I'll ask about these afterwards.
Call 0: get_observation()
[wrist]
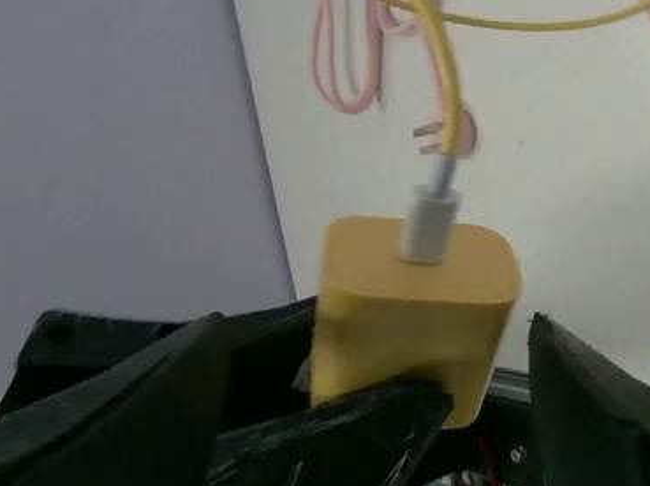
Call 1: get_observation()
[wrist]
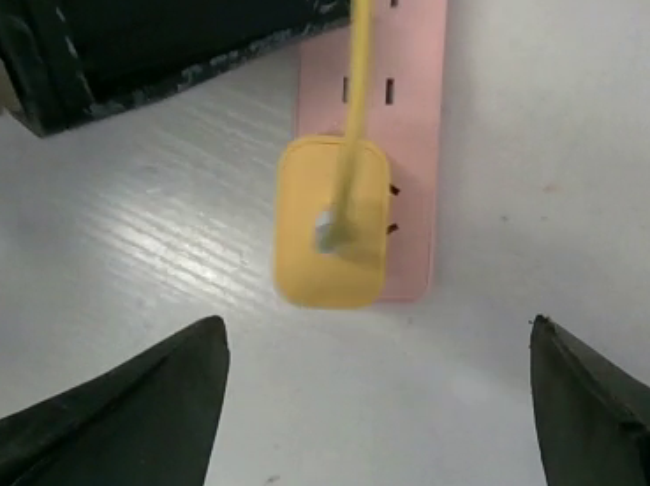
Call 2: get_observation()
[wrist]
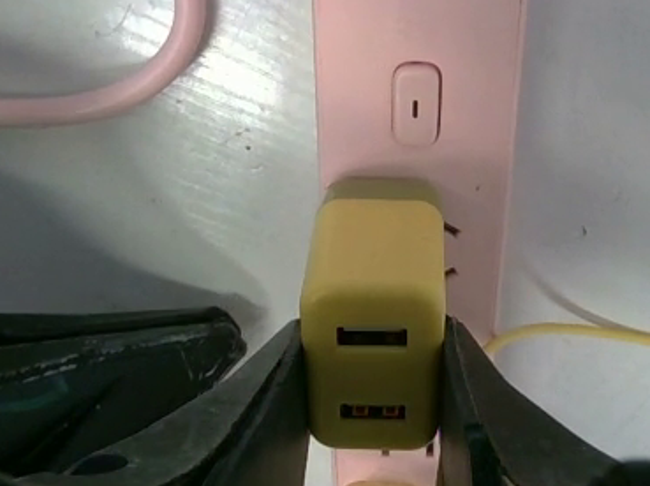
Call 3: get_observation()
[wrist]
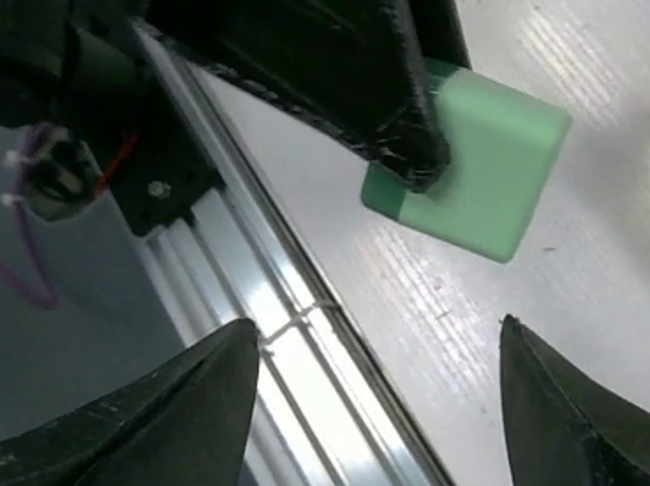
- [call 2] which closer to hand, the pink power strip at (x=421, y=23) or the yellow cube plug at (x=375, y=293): the yellow cube plug
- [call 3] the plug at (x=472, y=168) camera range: 17.3 centimetres
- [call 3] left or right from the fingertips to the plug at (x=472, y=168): right
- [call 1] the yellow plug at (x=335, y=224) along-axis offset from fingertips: 3.0 centimetres
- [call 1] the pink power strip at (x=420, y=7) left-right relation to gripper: right
